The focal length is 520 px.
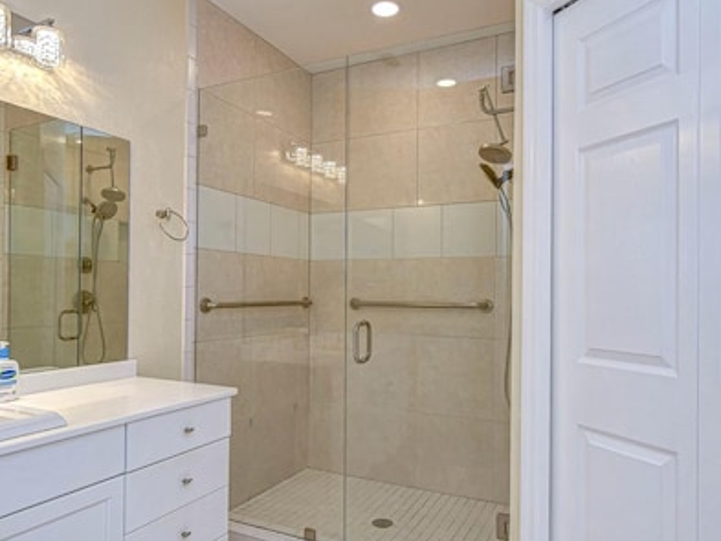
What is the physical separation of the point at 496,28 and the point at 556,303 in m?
1.95

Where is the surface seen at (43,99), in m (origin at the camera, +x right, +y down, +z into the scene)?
(-1.15, -0.62, 1.86)

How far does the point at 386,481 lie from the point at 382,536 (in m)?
0.47

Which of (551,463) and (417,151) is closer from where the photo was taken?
(551,463)

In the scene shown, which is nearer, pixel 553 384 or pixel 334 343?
pixel 553 384

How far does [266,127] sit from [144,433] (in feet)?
5.93

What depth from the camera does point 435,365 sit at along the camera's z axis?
2.75 m

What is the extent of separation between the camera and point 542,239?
1.57 metres

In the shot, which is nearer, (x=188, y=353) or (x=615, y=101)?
(x=615, y=101)

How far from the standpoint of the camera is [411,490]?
2738 mm

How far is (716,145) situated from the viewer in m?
1.17

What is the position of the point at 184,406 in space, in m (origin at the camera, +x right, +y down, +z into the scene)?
(-0.58, 0.44, 1.69)

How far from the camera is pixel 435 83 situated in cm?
267

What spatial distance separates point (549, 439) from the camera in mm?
1569

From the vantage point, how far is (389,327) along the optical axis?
2758 mm

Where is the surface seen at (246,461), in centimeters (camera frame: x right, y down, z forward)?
(-59, 98, 269)

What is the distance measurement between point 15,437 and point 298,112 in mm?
2182

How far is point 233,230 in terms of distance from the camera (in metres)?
2.71

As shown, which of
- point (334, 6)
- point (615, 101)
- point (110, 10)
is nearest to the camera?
point (615, 101)

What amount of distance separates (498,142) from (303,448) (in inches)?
77.3

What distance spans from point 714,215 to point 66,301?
207 cm

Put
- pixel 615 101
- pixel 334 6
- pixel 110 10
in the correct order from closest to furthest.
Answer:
pixel 615 101
pixel 110 10
pixel 334 6

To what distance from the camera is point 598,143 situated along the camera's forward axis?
1.45 meters
